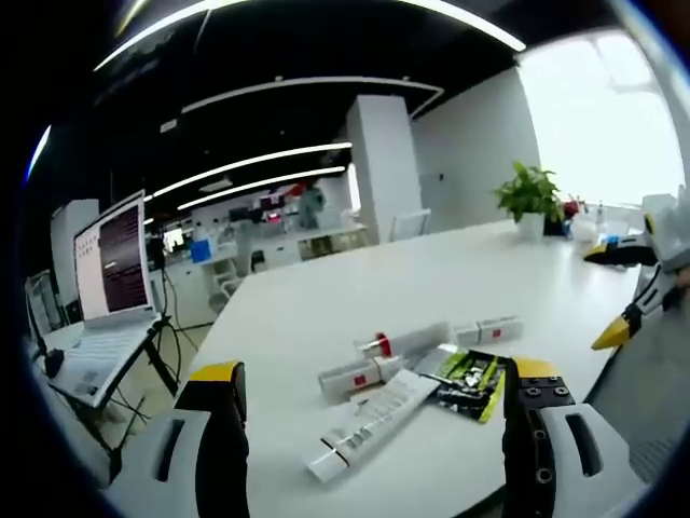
Tell me how far into the scene point (318, 411) sits, measured from the camera. Measure in cm.
Answer:
Point (318, 411) lies at roughly 24.8 centimetres from the camera.
Could you work out the distance between point (466, 305) and point (430, 386) (cm)?
Answer:
A straight line from point (466, 305) to point (430, 386) would be 25.3 centimetres long.
Which one is more in the foreground, point (191, 296) or point (466, 305)?
Answer:
The nearer to the camera, of point (191, 296) and point (466, 305), is point (466, 305).
Point (400, 207) is it farther from camera than point (429, 425)? Write 1 for yes and 0 for no.
Answer:
1
Guess how far point (430, 386) is from the lens. Measure in cm.
Answer:
In this image, the depth of point (430, 386) is roughly 24.9 centimetres.
